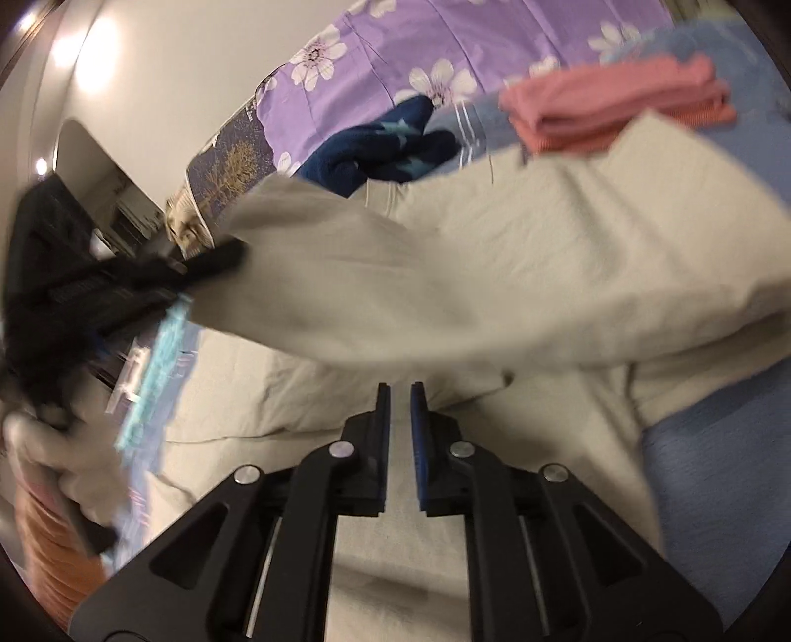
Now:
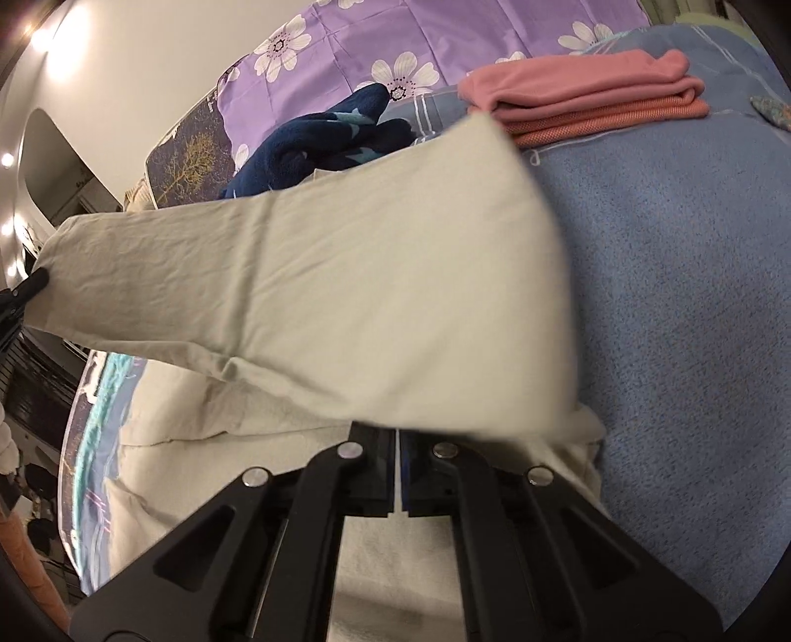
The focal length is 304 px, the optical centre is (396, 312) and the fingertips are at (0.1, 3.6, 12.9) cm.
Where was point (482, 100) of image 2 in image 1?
[528, 117]
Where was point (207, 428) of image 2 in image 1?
[265, 426]
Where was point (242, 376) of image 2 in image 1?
[304, 375]
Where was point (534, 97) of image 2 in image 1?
[575, 111]
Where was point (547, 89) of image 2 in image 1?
[587, 102]
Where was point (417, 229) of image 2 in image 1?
[475, 240]
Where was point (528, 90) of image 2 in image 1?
[569, 104]
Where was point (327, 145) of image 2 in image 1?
[376, 156]
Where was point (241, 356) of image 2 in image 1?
[305, 357]
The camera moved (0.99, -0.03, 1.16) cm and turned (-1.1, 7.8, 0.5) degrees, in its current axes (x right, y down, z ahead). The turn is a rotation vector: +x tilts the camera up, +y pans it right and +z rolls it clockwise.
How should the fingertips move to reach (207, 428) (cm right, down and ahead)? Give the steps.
In image 1: (265, 426)
Lens distortion: too large to triangulate
Estimated depth ≈ 15.6 cm
Right of the camera ≈ -12.1 cm
Down from the camera ≈ 7.5 cm
Offset = (right, down, depth) - fingertips = (-12.1, 7.5, 15.6) - (0.1, 3.6, 12.9) = (-12.2, 3.9, 2.7) cm
Would the fingertips close on that exact spot? no
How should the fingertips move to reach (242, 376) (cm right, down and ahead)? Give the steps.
In image 1: (304, 375)
Lens distortion: too large to triangulate
Estimated depth ≈ 14.6 cm
Right of the camera ≈ -8.3 cm
Down from the camera ≈ 3.5 cm
Offset = (right, down, depth) - fingertips = (-8.3, 3.5, 14.6) - (0.1, 3.6, 12.9) = (-8.4, -0.1, 1.7) cm
Would the fingertips close on that exact spot? no
